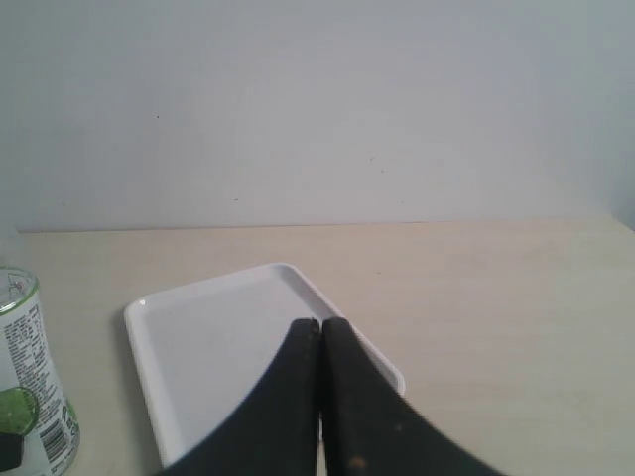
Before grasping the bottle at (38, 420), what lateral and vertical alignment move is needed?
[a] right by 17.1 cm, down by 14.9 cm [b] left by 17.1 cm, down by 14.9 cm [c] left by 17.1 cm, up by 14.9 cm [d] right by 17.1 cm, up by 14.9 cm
b
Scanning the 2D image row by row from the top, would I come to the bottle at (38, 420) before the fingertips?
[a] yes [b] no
b
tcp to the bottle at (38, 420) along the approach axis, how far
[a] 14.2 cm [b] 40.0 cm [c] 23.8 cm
a
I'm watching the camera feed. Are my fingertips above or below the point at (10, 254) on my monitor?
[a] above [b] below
b
